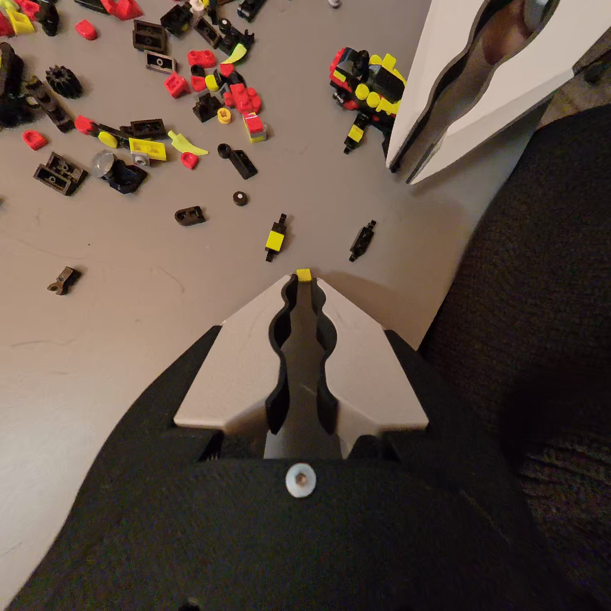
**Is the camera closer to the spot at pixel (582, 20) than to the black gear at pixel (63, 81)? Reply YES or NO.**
YES

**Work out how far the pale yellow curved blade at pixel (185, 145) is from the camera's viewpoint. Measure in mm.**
145 millimetres

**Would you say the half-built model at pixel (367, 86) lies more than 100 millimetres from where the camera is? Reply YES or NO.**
YES

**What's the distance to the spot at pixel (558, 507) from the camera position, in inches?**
4.1 inches

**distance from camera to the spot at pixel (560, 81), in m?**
0.100 metres

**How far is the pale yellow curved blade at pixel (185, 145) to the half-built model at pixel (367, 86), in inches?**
4.5 inches

